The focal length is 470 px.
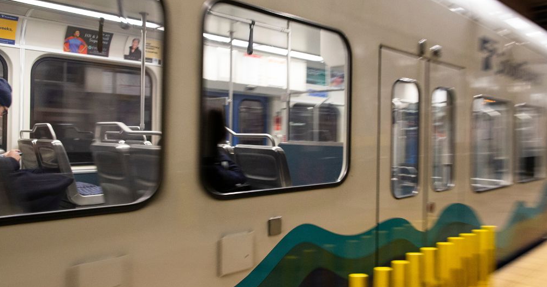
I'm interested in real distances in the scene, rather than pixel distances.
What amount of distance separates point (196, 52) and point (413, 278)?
6.54 feet

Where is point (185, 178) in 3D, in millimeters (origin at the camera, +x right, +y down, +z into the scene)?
(-338, 136, 1814)

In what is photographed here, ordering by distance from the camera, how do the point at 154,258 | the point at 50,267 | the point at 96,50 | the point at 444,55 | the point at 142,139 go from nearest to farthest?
the point at 50,267 < the point at 154,258 < the point at 142,139 < the point at 96,50 < the point at 444,55

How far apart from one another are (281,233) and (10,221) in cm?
118

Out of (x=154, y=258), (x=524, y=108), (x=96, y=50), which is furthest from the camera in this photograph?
(x=524, y=108)

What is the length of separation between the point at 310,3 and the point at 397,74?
0.95 meters

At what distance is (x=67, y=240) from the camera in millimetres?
1482

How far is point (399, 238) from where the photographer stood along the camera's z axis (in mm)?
3057

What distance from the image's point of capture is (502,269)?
4674 mm

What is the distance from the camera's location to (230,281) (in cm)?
199

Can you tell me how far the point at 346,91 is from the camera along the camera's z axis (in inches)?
103

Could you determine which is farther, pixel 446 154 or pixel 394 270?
pixel 446 154

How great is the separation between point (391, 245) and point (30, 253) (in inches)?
86.3

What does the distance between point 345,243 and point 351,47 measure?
3.60ft

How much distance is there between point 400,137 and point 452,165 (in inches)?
34.0

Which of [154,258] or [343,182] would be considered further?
[343,182]

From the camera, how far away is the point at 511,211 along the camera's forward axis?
4.84 meters

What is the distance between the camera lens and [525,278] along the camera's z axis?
4442mm

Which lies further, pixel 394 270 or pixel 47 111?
pixel 394 270

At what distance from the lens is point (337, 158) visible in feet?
8.61

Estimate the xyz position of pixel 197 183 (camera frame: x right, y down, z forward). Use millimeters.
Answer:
(-300, 156, 1848)

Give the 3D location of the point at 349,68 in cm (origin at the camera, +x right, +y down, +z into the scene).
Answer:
(42, -42, 260)

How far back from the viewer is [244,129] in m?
2.86
